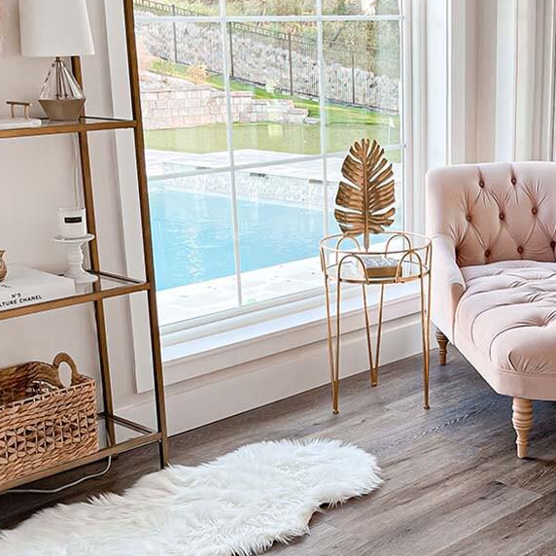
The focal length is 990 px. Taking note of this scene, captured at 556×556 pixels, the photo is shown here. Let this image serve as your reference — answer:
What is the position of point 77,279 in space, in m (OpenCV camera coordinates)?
(-0.60, 0.00, 3.04)

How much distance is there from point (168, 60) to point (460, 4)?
4.73 feet

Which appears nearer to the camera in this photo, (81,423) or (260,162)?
(81,423)

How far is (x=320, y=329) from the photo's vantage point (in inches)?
156

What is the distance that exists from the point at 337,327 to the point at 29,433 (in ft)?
4.12

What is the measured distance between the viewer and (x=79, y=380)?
3.08m

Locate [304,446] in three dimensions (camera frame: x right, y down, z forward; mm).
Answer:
(91, 555, 3334)

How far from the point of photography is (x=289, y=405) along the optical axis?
379 centimetres

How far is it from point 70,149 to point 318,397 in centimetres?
137

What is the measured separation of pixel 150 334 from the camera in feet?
11.0

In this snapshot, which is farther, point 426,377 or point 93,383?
point 426,377

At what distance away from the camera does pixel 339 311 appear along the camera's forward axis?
3.73 m

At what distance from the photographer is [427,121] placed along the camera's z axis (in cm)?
434

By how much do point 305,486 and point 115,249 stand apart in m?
0.99

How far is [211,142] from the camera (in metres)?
3.61

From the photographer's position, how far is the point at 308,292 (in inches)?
159

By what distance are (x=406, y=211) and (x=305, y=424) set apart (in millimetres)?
1212

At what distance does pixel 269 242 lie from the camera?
3898mm

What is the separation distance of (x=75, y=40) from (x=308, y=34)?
4.03 ft

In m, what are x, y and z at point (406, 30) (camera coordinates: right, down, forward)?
(0.55, -1.06, 4.19)
